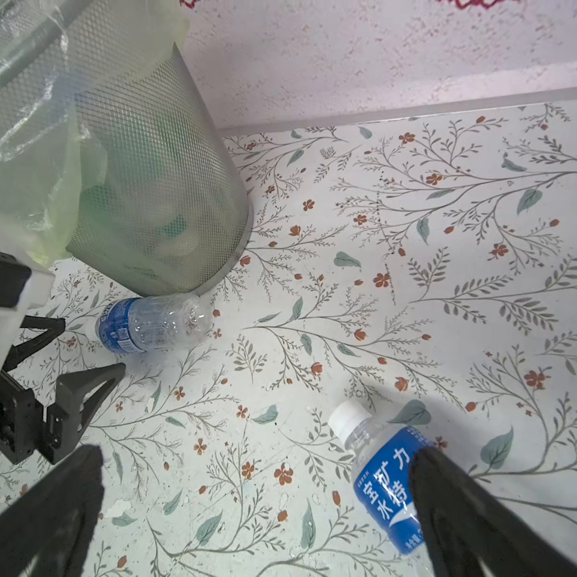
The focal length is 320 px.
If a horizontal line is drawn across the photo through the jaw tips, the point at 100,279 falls above it.
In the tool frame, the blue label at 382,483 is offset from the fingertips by 3 inches to the right, 5 inches down and 3 inches forward.
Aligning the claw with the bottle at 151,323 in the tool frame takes 5 inches to the left and 5 inches down.
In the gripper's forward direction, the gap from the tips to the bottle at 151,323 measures 10 inches.
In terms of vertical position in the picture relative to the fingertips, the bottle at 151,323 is further up.
